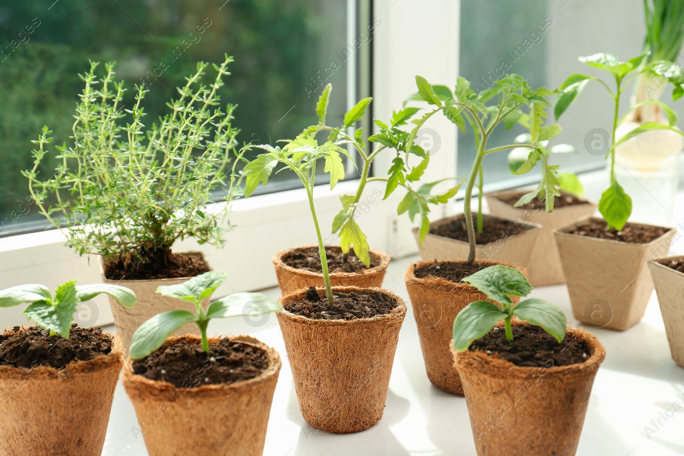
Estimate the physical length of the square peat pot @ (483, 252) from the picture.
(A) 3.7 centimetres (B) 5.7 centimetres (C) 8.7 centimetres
(C) 8.7 centimetres
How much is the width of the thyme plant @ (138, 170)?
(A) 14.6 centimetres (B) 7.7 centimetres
(A) 14.6 centimetres
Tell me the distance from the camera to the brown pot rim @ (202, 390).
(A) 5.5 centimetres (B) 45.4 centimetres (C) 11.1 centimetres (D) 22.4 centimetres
(B) 45.4 centimetres
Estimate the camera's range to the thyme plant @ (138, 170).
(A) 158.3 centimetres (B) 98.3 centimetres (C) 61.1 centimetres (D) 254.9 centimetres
(C) 61.1 centimetres
